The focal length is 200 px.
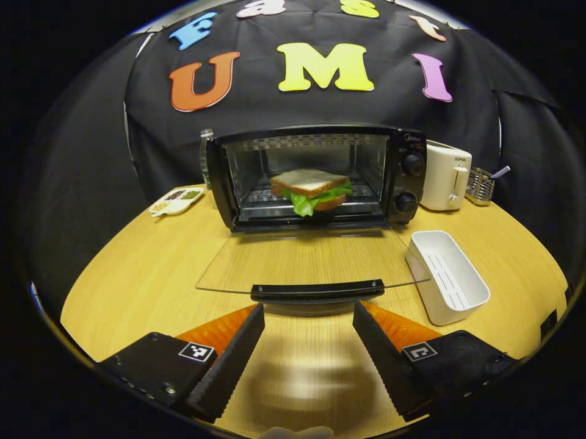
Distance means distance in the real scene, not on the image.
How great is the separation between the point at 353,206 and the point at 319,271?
143 mm

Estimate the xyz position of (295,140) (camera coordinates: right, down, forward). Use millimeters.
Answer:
(2, -129, 261)

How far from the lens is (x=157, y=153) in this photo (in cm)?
66.6

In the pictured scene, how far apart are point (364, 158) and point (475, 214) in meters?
0.329

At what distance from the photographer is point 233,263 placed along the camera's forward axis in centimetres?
30.2

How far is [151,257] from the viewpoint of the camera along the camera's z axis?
1.081ft

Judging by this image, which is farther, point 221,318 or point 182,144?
point 182,144

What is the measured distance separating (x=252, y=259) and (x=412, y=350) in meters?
0.277

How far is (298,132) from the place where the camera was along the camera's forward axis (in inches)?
9.80

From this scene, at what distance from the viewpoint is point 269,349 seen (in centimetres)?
17.0

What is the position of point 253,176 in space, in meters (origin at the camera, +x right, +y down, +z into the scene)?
(-0.090, -0.110, 0.426)

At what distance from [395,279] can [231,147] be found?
32.7 cm

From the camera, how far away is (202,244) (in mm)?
355

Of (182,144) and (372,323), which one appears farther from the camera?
(182,144)

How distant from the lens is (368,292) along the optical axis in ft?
0.590

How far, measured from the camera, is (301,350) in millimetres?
166

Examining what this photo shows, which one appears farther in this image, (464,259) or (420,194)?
(420,194)
